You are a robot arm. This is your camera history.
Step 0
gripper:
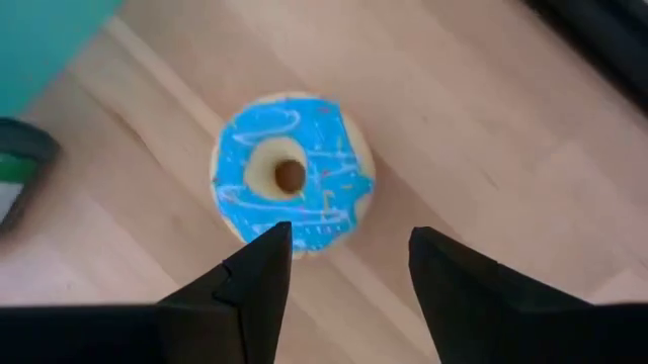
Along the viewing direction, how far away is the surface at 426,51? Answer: The surface at 426,51 sits about 162 millimetres away.
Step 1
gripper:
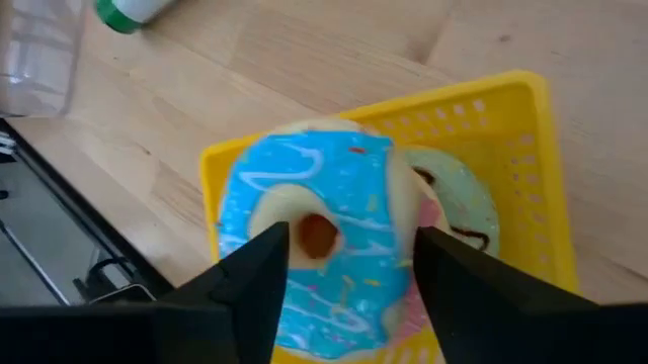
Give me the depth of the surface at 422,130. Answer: I'd say 134 millimetres.
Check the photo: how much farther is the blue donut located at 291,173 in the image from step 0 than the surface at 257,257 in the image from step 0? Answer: It's 90 millimetres farther away.
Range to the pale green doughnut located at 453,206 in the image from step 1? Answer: I'd say 135 millimetres.
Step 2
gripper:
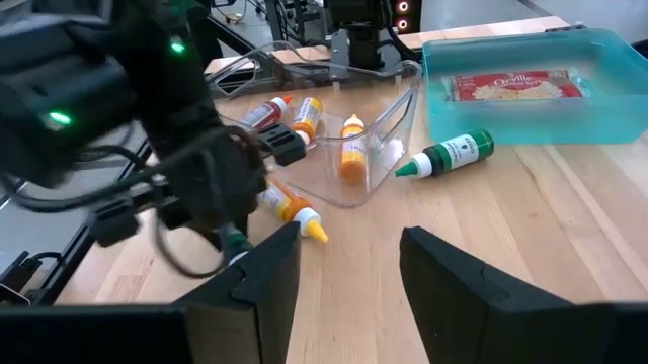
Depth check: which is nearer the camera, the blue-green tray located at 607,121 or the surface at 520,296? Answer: Going with the surface at 520,296.
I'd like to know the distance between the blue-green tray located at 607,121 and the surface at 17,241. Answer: 717 millimetres or so.
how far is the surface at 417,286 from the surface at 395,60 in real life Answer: I'd say 557 millimetres.
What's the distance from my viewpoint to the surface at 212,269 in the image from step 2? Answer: 341 millimetres or so.
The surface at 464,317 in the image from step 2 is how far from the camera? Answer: Maybe 67 millimetres.
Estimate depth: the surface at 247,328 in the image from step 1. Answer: Roughly 65 millimetres.
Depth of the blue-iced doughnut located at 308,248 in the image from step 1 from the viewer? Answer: Its depth is about 105 millimetres.
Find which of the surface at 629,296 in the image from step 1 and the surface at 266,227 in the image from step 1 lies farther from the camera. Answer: The surface at 629,296 in the image from step 1 is more distant.
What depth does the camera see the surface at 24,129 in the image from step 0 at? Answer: I'd say 186 millimetres.
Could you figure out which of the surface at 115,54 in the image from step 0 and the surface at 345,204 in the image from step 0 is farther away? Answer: Probably the surface at 115,54 in the image from step 0.
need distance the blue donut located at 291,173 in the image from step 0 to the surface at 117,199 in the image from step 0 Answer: Just about 116 millimetres.
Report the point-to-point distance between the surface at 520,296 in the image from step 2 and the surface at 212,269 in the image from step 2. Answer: About 326 millimetres, straight-line.
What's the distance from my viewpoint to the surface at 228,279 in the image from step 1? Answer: The depth is 65 millimetres.
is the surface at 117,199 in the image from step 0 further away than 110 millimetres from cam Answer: Yes.
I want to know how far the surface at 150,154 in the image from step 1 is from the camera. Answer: Roughly 282 millimetres from the viewpoint.
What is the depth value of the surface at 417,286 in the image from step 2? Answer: It's about 90 millimetres away.
